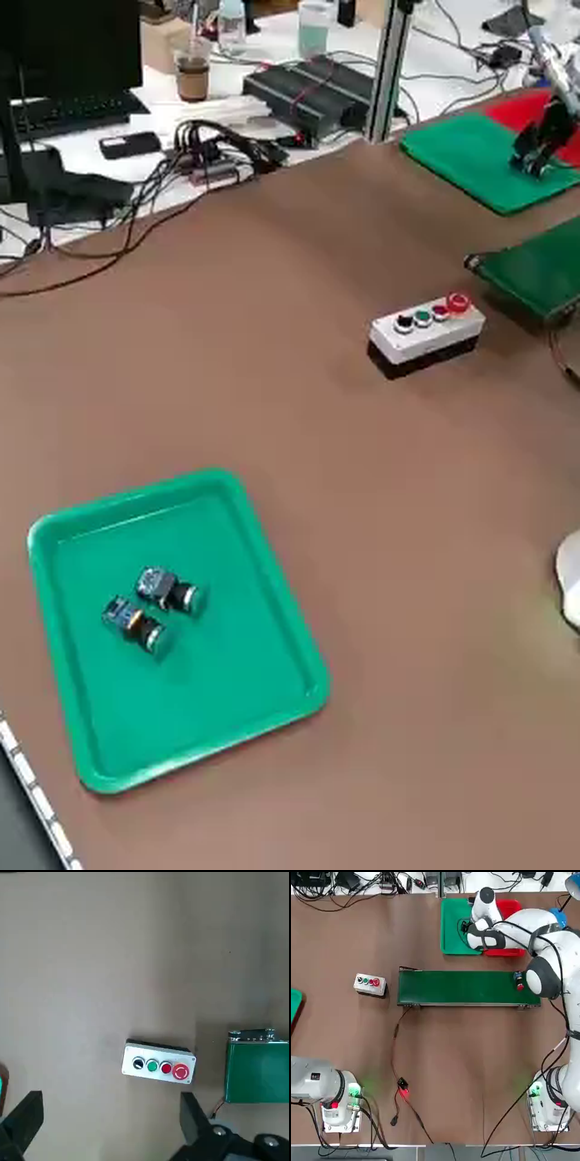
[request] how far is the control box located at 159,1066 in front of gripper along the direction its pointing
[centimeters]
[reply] 38.6
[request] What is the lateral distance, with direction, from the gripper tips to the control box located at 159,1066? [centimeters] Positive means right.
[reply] 8.1
